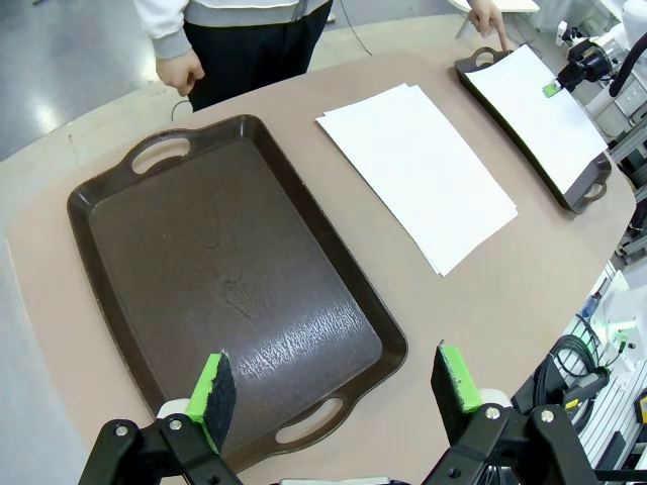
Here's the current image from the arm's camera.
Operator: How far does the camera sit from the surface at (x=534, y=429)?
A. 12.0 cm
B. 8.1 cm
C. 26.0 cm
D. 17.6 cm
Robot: B. 8.1 cm
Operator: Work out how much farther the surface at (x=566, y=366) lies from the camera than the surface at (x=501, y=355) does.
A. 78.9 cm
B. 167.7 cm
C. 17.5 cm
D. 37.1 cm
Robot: C. 17.5 cm
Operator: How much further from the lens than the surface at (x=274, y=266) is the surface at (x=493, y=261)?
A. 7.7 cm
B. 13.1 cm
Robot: A. 7.7 cm
